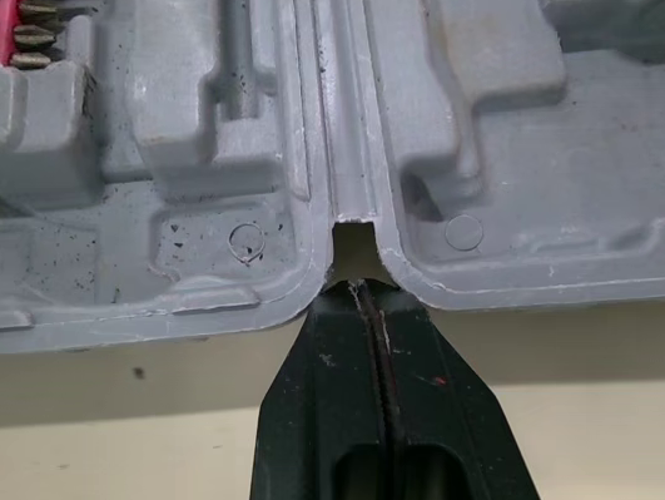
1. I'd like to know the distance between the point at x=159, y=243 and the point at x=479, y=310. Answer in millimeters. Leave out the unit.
69
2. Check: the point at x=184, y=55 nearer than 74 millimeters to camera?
no
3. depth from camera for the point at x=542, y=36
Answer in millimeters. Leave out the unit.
112
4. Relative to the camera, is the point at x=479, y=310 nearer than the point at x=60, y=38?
yes
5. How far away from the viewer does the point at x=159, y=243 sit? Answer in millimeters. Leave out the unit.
108
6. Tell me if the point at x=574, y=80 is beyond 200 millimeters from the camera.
no
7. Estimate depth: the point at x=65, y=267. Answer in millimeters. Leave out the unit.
107
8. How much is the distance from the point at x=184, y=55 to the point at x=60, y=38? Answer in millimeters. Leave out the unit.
37
